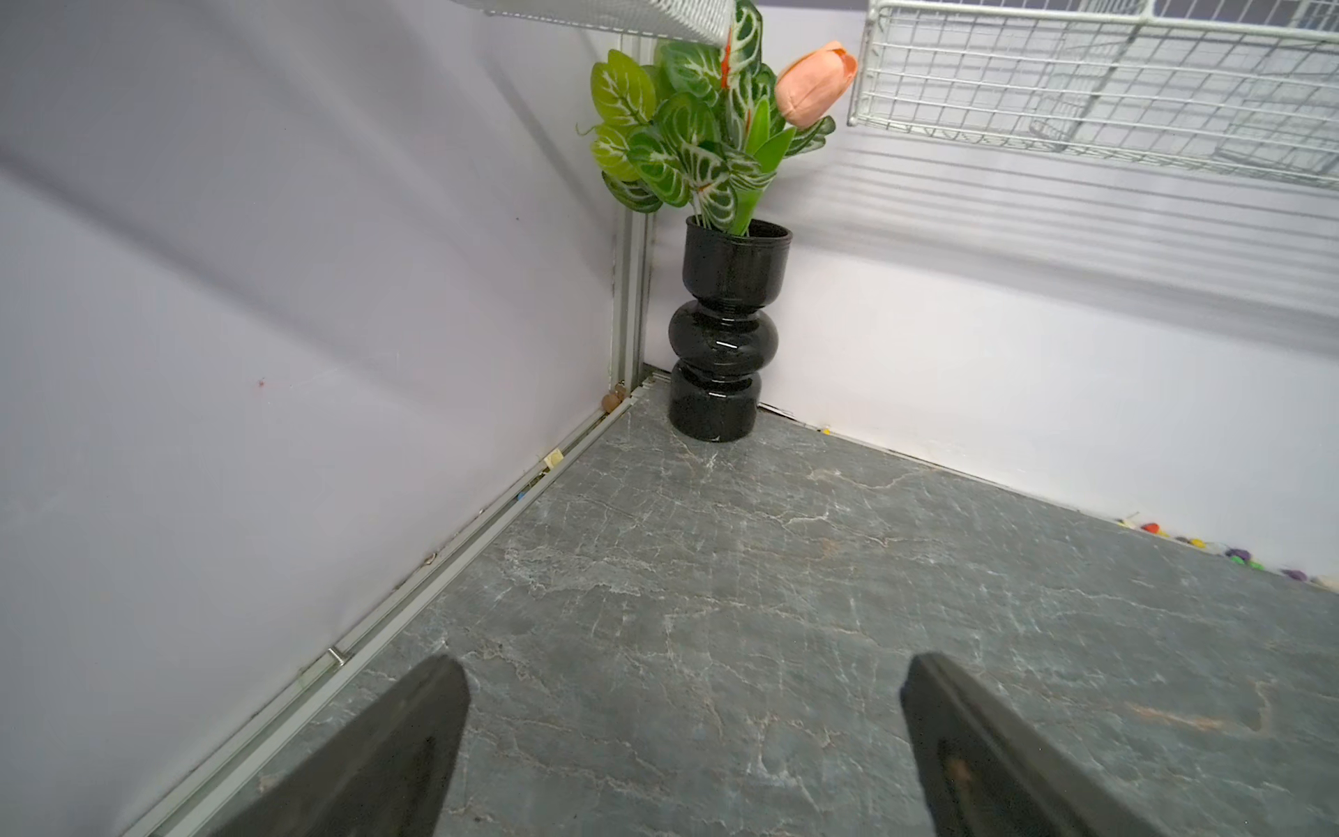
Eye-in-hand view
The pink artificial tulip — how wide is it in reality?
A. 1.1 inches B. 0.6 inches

A

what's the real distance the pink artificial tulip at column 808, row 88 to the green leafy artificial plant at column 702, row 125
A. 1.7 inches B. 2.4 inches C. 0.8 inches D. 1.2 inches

B

